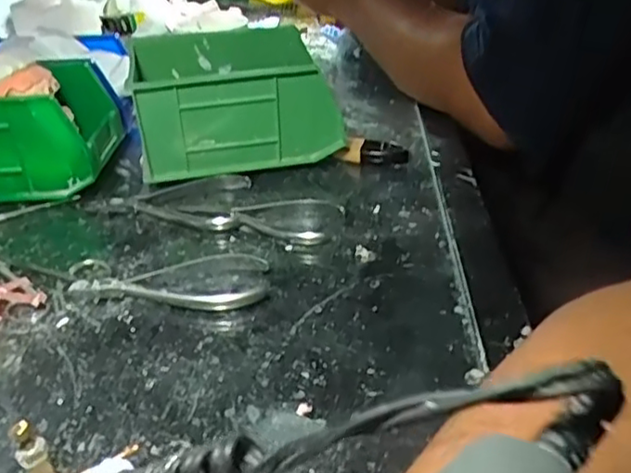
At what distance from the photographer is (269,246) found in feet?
1.536

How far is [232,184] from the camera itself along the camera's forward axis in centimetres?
54.6

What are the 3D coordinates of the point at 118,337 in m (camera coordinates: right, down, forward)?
(-0.115, 0.059, 0.386)

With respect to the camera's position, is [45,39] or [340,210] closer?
[340,210]

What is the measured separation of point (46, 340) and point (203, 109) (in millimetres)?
223

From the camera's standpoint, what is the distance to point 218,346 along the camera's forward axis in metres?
0.376

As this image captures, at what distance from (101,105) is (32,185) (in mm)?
101

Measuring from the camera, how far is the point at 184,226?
1.627 ft

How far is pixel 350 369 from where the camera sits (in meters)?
0.354

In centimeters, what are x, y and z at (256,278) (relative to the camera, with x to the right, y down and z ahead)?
(-3.9, 2.8, 43.6)

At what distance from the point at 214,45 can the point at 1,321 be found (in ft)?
0.993

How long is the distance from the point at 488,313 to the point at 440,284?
44 mm

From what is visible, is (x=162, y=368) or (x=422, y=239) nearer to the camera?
(x=162, y=368)

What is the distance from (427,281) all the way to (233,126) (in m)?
0.217

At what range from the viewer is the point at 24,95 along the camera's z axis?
0.501 meters

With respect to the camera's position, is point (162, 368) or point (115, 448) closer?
point (115, 448)

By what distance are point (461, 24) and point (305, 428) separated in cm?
54.3

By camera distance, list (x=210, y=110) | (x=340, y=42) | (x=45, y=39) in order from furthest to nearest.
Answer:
(x=340, y=42)
(x=45, y=39)
(x=210, y=110)

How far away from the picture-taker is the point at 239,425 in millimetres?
324

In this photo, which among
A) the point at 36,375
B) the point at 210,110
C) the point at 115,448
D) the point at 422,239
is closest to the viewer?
the point at 115,448

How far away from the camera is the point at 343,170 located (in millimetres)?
590

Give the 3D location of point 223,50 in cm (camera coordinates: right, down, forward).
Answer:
(-8.2, -16.5, 58.6)

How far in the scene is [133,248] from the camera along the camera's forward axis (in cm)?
47.3
